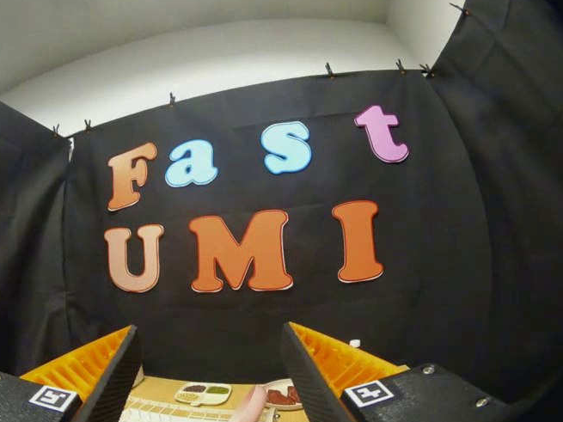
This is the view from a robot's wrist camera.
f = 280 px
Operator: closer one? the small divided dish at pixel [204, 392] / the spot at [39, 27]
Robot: Should be the small divided dish at pixel [204, 392].
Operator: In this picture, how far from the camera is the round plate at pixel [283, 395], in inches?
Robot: 23.6 inches or so.
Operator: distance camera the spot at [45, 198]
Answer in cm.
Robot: Looks like 93.2 centimetres.
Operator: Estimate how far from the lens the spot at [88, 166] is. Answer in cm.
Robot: Depth: 107.3 centimetres.
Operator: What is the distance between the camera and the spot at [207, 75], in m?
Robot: 1.454 metres.
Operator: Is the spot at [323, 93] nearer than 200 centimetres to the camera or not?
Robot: yes
